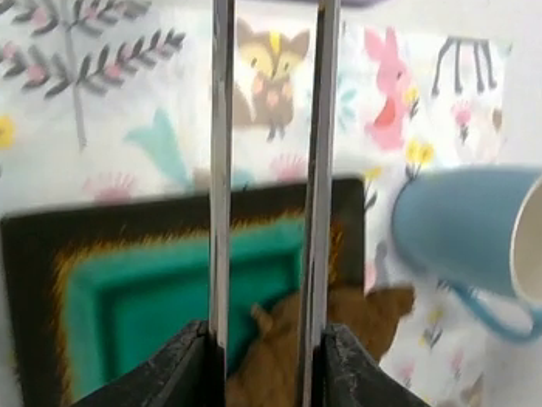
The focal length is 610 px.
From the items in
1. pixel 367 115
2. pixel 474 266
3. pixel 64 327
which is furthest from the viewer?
pixel 367 115

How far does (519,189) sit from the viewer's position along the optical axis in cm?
34.2

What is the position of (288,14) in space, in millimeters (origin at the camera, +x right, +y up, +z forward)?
(10, 105, 354)

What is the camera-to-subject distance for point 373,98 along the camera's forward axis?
0.396m

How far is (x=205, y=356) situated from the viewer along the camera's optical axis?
0.123 m

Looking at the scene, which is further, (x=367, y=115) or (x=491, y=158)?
(x=491, y=158)

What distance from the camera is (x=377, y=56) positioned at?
394 mm

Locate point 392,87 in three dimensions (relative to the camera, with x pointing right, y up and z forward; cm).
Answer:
(7.9, 7.5, 40.2)

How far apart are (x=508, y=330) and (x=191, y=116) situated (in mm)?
253

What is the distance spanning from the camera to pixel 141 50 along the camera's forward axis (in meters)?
0.307

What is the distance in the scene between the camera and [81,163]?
295 mm

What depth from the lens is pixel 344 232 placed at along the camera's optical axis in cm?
37.0

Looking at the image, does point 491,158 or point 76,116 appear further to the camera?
point 491,158

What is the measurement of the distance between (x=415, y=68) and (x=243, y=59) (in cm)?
13.6

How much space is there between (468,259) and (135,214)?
0.199m

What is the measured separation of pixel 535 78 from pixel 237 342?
1.087 feet

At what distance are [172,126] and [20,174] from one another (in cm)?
7.8

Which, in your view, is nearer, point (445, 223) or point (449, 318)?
point (445, 223)

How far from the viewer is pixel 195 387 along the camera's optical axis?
0.113 meters

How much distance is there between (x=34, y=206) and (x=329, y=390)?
22.5cm

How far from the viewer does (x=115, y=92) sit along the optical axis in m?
0.301

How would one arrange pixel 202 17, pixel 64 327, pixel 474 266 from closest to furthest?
pixel 64 327, pixel 202 17, pixel 474 266

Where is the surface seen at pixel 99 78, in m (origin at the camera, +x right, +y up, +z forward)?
(-0.081, 0.059, 0.297)
